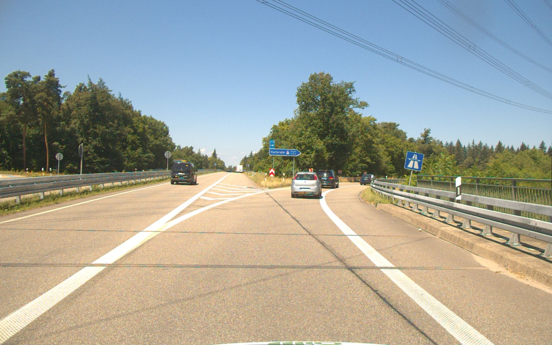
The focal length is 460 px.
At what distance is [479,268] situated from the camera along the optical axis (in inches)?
300

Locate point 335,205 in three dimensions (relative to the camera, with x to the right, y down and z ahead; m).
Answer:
(2.49, 1.54, 20.89)

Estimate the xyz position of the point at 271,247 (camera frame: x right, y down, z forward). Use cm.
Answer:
(-18, 148, 924)

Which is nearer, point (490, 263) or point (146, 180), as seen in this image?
point (490, 263)

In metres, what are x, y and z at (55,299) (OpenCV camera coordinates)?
(-2.60, 1.43, 5.37)

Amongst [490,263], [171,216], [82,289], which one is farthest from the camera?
[171,216]

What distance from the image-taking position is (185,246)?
9128 millimetres

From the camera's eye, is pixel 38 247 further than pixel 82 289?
Yes

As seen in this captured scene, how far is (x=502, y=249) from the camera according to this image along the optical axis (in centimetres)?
838

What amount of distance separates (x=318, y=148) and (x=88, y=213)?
177 feet

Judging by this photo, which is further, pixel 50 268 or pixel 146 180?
pixel 146 180

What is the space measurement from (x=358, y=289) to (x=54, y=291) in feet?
12.5

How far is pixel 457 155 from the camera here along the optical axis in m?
19.9

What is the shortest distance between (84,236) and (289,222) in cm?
592

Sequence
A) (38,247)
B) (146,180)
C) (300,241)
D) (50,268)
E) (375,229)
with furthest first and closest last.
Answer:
(146,180), (375,229), (300,241), (38,247), (50,268)

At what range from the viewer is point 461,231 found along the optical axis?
10829 mm

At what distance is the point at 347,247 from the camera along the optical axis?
9501 mm

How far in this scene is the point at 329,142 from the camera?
72.3m

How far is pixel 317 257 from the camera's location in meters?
8.22

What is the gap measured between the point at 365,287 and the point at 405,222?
8.99 m

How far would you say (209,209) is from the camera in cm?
1733

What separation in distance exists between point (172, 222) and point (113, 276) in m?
6.55

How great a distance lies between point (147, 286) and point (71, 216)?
9.02 m
